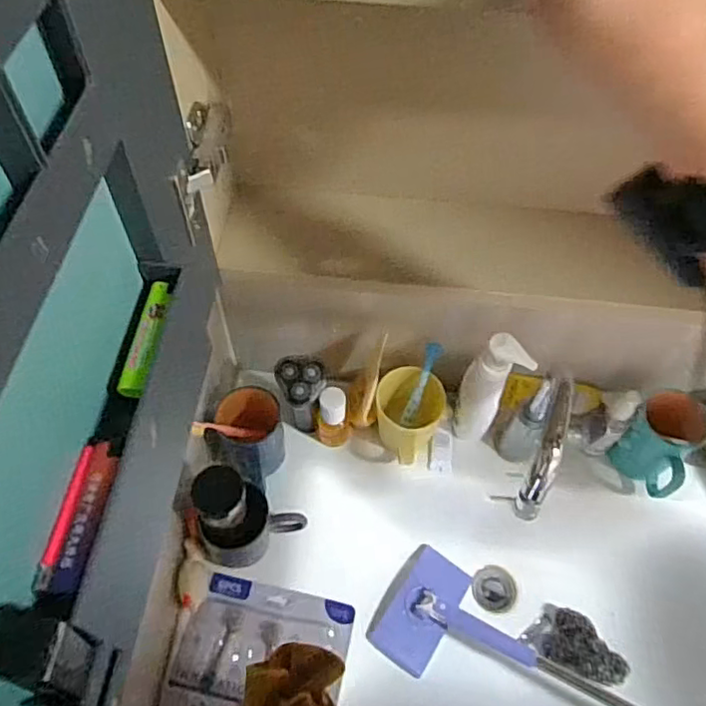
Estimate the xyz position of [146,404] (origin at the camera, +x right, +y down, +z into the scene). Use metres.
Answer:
(-0.112, 0.028, 0.332)

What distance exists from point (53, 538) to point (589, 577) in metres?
0.775

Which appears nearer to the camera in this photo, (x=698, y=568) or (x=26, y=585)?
(x=26, y=585)

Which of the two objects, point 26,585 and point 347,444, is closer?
point 26,585

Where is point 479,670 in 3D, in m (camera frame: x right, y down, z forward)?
(0.159, 0.402, 0.780)

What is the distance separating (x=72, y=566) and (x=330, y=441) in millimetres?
569

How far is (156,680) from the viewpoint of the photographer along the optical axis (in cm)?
65.0

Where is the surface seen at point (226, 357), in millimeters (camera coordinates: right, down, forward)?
(-172, 6, 834)

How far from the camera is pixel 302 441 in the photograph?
82.5 centimetres

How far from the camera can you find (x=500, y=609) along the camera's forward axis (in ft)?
2.848

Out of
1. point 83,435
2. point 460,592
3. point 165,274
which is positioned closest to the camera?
point 83,435

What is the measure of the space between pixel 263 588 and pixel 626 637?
1.630ft

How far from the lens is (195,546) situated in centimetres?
71.4

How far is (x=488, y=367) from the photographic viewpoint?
0.700 metres

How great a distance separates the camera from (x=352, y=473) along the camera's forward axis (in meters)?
0.857

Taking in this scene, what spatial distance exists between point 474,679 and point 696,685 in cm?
28.7

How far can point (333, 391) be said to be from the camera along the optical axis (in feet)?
2.493

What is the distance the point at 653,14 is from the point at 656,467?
645 mm

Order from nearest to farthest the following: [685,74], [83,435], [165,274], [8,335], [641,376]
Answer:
1. [8,335]
2. [685,74]
3. [83,435]
4. [165,274]
5. [641,376]

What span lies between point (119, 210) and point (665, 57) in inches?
11.28

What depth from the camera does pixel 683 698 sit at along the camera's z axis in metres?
0.793

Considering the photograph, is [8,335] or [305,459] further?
[305,459]

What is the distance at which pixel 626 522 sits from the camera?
856 millimetres
